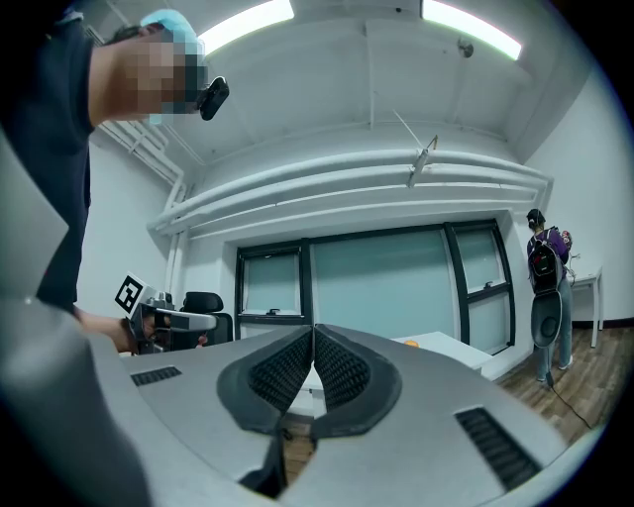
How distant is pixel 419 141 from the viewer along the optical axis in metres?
1.437

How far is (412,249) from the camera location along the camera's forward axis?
1.577m

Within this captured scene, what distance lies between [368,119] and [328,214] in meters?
1.571

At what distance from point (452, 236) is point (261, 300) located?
2.460 metres

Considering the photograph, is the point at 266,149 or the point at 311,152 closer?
the point at 311,152

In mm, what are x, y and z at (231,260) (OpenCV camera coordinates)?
(-1086, 128, 1770)

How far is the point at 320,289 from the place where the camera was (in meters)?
1.684

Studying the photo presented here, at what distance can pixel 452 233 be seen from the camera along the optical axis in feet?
4.633

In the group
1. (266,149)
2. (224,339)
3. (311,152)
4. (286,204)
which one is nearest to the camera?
(224,339)

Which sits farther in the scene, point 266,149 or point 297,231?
point 266,149

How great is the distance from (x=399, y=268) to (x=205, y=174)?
3.189m

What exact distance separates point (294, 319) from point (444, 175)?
2080 millimetres

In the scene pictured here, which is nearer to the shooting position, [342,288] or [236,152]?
[342,288]

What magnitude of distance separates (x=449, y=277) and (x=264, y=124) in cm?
305.6

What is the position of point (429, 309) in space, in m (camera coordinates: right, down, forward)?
(1.256, 0.649, 1.367)

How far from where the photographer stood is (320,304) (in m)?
1.638

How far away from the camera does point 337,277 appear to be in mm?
1681

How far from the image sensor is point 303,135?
1757 mm

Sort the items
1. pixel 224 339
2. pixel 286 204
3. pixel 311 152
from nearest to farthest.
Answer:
1. pixel 224 339
2. pixel 286 204
3. pixel 311 152

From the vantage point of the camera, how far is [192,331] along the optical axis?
173mm

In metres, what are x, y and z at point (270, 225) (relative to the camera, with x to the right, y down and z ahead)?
(-0.498, -0.285, 1.603)

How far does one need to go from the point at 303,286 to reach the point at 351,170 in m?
1.243

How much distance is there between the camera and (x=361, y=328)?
4.868ft
